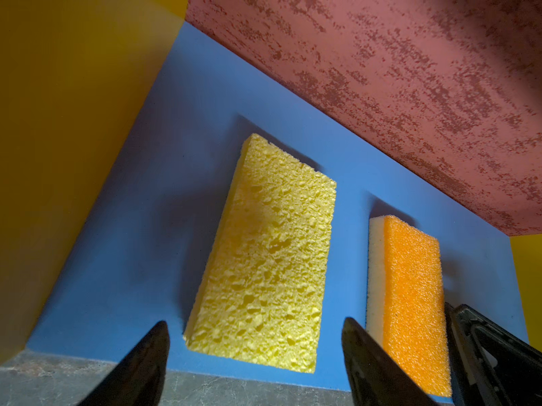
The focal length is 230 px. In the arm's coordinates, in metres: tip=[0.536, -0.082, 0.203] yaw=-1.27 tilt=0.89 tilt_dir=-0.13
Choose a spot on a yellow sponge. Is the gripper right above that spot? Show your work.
Yellow sponge: at (267, 253)
Where the gripper would land: (232, 321)
Error right in the image ~ 0.021 m
Error up in the image ~ 0.032 m
Image right, in the arm's axes = (cos(yaw), sin(yaw)) = (cos(-1.27), sin(-1.27)) = (0.296, -0.955)
Image up, in the arm's axes = (-sin(yaw), cos(yaw)) = (0.955, 0.296)
Move = error right * image right + error up * image up = 0.021 * (0.296, -0.955) + 0.032 * (0.955, 0.296) = (0.037, -0.011) m
New position = tip + move = (0.536, -0.082) + (0.037, -0.011) = (0.573, -0.093) m
Length of the move = sqrt(0.037**2 + (-0.011)**2) = 0.039 m
Lined up (within 0.02 m)? 0.039 >= 0.02, so no
